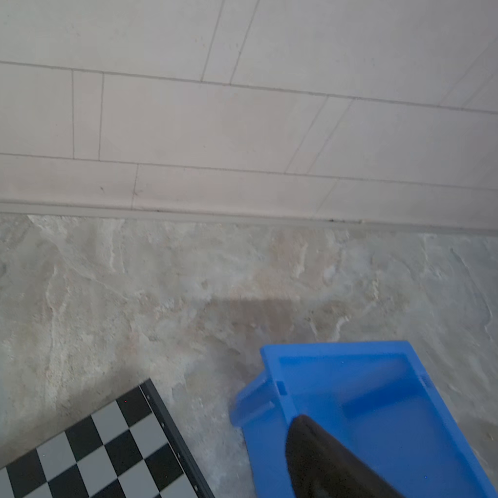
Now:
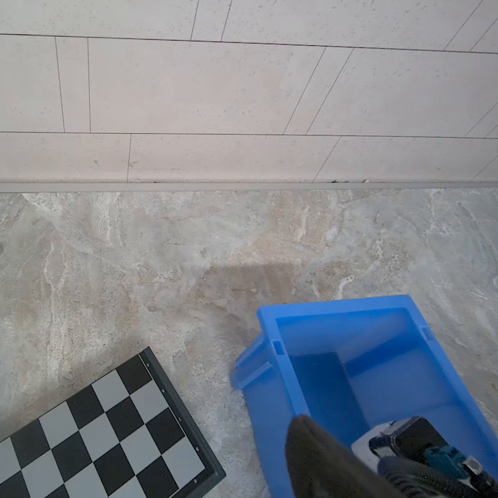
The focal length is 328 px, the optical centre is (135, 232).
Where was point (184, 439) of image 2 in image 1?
[183, 477]
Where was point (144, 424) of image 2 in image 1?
[143, 460]
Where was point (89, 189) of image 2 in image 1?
[94, 214]
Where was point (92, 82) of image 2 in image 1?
[105, 113]
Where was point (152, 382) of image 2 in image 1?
[151, 415]
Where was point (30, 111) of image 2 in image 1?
[41, 137]
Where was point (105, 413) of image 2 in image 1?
[103, 445]
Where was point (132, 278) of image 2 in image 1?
[133, 306]
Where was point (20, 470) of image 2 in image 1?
out of view
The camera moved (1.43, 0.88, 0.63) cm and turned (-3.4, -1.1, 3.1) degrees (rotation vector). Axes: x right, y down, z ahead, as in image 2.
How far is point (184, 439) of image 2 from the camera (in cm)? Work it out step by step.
Same point in image 1: (183, 477)
Lens distortion: small, but non-square pixels can throw off triangulation
Depth ≈ 28.7 cm
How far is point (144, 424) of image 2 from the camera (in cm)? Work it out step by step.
Same point in image 1: (143, 460)
Lens distortion: small, but non-square pixels can throw off triangulation
Depth ≈ 29.3 cm
